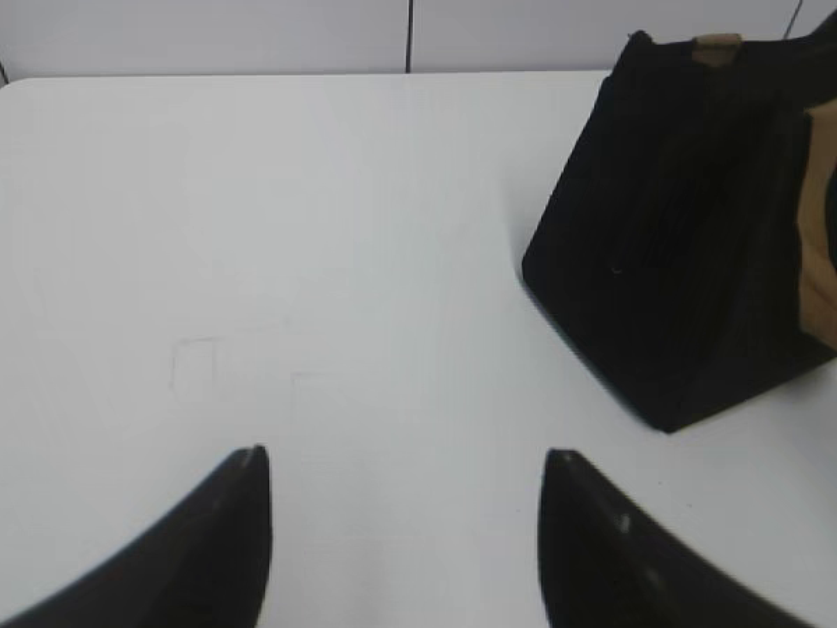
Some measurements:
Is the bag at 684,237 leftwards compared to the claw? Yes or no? no
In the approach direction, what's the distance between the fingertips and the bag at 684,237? 22.0 cm.
